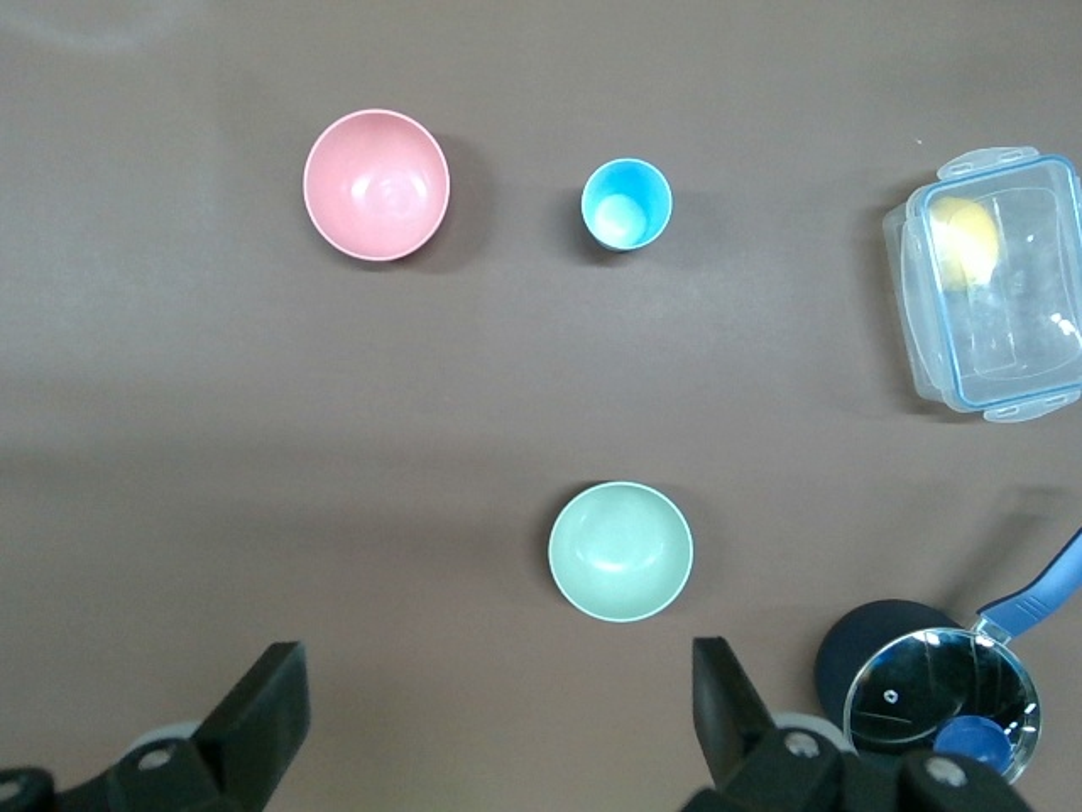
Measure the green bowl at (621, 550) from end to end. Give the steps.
True span ≈ 13.6 cm
Edge pixels: (550, 552), (692, 552)
Span in the image = 692 − 550 = 142 px
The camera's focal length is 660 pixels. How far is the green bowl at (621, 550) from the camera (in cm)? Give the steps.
Depth = focal length × true span ÷ span in the image = 660 × 13.6 ÷ 142 = 63.2 cm
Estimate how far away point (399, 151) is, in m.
0.62
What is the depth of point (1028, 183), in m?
0.57
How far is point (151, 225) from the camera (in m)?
0.65
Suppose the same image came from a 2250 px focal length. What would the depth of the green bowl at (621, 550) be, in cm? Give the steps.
Depth = focal length × true span ÷ span in the image = 2250 × 13.6 ÷ 142 = 215.5 cm
